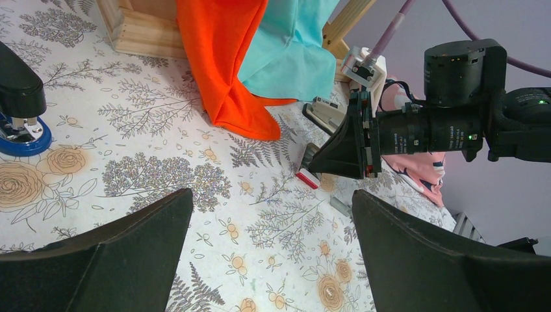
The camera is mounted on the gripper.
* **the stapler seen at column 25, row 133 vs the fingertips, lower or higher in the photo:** Higher.
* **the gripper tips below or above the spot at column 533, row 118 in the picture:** Below.
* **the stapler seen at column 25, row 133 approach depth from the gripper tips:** 7.7 cm.
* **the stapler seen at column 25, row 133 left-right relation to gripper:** Left.
